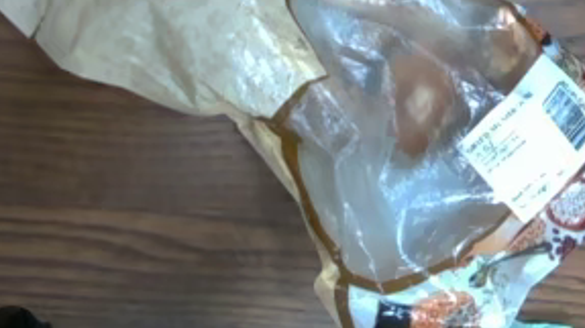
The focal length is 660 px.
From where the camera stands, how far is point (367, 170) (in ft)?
0.730

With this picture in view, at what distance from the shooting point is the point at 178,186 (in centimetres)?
25.6

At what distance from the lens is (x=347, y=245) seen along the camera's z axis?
8.83 inches

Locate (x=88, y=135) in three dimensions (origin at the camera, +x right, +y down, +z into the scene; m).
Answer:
(-0.074, -0.011, 0.251)

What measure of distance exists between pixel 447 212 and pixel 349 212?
3.5 cm

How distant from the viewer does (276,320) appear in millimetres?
267

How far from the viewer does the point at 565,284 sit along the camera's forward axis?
0.897ft

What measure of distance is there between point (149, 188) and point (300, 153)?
0.221 feet

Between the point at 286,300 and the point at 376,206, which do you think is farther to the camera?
the point at 286,300

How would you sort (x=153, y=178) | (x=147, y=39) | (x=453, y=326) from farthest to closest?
(x=153, y=178)
(x=453, y=326)
(x=147, y=39)

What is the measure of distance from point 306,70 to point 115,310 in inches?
4.84

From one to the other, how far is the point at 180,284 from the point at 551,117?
151 millimetres

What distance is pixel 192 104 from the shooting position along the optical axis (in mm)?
223

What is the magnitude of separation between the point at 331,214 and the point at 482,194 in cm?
5.4

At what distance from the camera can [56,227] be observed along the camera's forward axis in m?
0.255

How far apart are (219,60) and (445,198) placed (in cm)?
9.0

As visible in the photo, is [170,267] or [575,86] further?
[170,267]

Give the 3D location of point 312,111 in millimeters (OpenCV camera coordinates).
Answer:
(7, -17, 210)

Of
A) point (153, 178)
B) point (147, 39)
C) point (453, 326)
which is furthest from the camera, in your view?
point (153, 178)

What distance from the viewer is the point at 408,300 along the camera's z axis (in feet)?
0.749

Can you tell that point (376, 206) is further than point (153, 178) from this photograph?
No

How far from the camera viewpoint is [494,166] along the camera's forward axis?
0.740 feet

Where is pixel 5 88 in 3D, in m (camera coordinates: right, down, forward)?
(-0.102, -0.027, 0.247)
